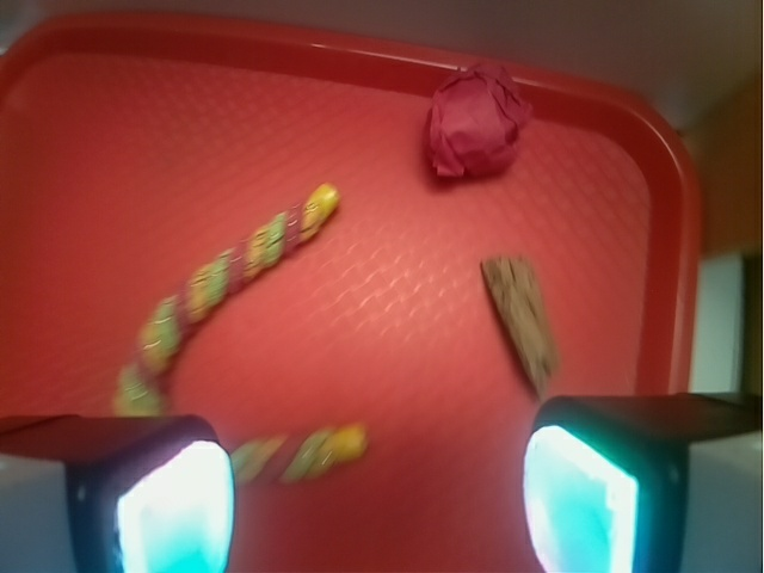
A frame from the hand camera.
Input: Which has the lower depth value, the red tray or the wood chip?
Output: The wood chip.
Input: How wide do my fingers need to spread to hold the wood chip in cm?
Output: 2.0 cm.
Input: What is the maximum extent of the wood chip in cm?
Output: 6.1 cm.
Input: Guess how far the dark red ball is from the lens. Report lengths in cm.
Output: 16.7 cm.
